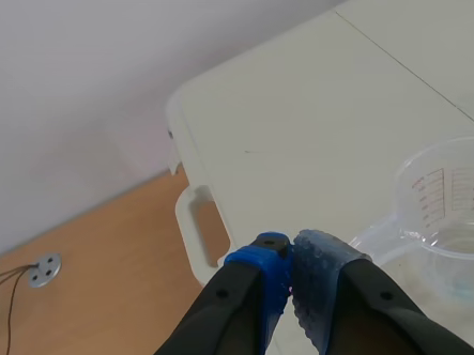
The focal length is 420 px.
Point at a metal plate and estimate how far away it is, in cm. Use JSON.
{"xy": [49, 264], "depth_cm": 78.2}
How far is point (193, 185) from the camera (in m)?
0.456
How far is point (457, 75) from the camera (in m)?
0.430
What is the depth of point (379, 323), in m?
0.069
